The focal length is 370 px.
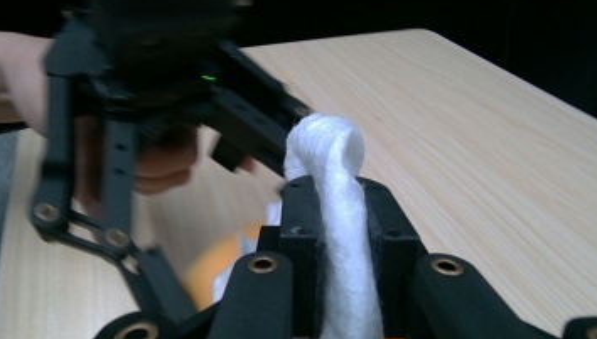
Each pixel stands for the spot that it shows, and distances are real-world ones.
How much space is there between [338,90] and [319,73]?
4.8cm

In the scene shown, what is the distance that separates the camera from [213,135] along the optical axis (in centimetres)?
35.5

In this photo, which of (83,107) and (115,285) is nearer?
(83,107)

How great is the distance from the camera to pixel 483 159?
361mm

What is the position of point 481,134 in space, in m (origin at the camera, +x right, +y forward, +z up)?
(0.198, 0.397, 0.038)

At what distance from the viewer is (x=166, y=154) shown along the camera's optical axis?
0.185 metres

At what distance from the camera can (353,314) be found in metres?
0.076

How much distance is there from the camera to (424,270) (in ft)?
0.217

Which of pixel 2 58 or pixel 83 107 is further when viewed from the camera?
pixel 2 58

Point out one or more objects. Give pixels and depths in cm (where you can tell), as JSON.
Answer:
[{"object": "wipe", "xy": [333, 186], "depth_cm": 9.3}, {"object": "orange plush", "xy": [215, 269]}]

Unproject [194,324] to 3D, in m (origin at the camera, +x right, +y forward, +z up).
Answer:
(-0.018, 0.064, -0.028)

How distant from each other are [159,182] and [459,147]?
30.0cm

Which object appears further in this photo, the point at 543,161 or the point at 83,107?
the point at 543,161

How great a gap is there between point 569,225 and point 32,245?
16.05 inches

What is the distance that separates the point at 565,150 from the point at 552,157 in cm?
2.5

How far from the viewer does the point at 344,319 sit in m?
0.076

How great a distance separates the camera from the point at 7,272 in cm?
23.1

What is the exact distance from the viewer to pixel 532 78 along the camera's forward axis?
1.477 m
